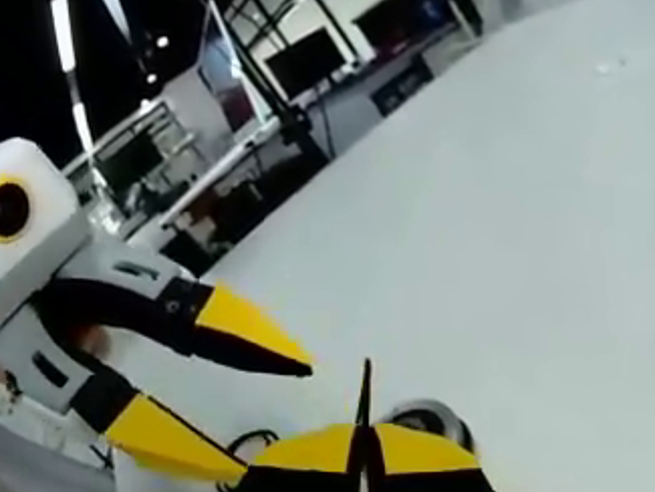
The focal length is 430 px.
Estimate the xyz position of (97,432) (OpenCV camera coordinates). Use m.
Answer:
(-0.078, 0.064, 0.119)

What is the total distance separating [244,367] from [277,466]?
7.8 centimetres

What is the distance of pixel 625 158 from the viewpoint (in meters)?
0.22

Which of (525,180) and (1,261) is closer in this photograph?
(1,261)

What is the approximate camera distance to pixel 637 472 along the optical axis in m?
0.09

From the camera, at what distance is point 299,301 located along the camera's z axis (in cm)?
34.6

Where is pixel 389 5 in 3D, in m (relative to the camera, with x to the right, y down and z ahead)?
(0.444, -1.805, 2.811)

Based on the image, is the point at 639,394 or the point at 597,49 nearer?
the point at 639,394

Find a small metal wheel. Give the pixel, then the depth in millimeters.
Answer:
(426, 420), 146 millimeters

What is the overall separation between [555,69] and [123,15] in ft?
2.14

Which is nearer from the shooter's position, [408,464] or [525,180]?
[408,464]

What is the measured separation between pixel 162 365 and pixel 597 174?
0.42 m

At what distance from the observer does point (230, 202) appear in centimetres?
312.1

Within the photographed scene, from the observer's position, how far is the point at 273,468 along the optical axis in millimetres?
79

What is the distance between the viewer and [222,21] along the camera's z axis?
61.8 centimetres

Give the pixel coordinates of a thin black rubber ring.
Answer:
(365, 394)

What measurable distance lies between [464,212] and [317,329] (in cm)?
13.6

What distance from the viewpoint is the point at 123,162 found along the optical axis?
3288 millimetres

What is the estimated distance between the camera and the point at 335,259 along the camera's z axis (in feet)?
1.22
